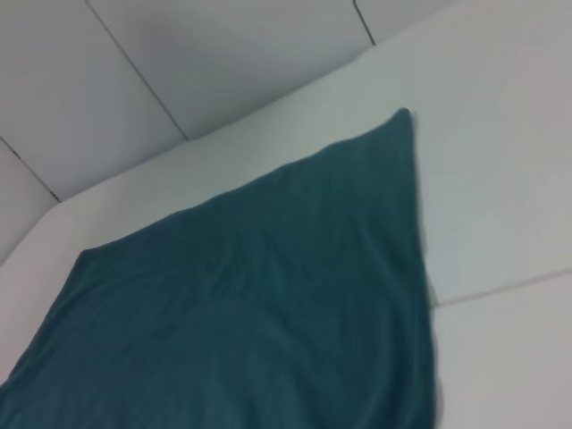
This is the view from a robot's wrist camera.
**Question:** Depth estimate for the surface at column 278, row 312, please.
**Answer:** Approximately 18.1 inches.

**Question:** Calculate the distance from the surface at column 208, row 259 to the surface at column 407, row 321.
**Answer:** Approximately 11.3 inches.

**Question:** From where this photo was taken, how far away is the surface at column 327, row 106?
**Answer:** Approximately 30.6 inches.

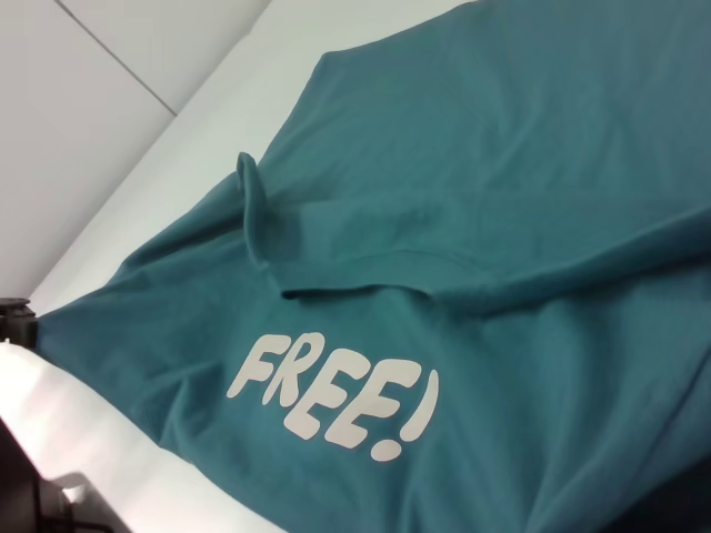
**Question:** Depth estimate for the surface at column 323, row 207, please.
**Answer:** Approximately 18.8 inches.

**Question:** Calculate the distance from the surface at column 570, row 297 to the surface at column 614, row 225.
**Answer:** Approximately 1.6 inches.

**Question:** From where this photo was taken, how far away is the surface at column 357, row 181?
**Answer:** Approximately 19.1 inches.

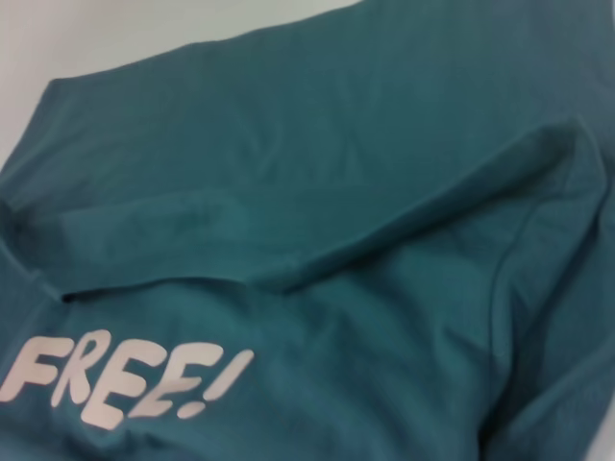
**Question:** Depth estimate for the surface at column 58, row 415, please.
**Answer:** Approximately 13.4 inches.

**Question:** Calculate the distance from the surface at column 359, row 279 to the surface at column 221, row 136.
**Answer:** Approximately 7.8 inches.

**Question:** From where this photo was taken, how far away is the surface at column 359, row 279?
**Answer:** Approximately 12.2 inches.

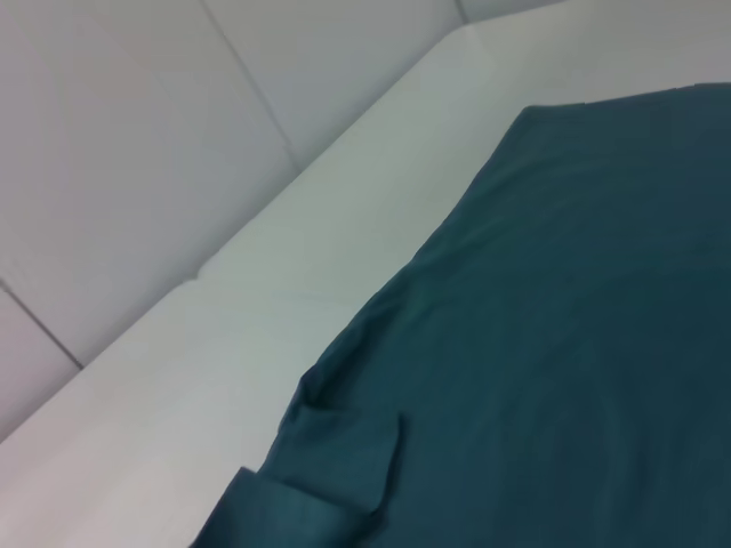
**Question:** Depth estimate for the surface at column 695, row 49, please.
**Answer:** Approximately 26.0 inches.

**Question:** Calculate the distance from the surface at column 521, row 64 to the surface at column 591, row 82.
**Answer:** Approximately 5.7 inches.

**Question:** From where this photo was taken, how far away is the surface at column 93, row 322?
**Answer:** Approximately 30.5 inches.

